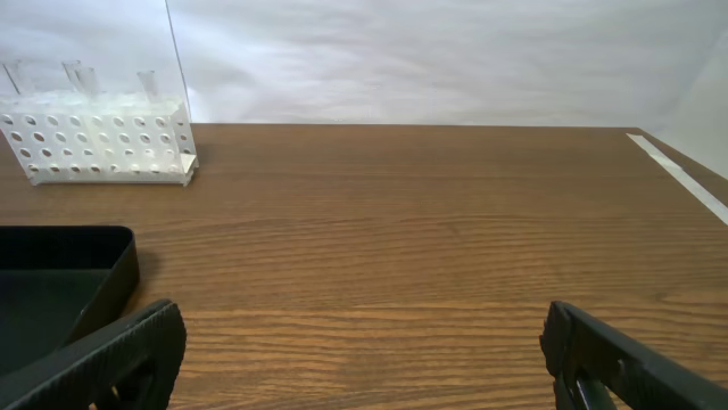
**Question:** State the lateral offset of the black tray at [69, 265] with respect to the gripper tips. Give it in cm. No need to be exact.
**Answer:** Looks like 27 cm left.

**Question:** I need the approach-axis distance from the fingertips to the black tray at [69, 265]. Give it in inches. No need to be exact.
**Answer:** Approx. 6 in.

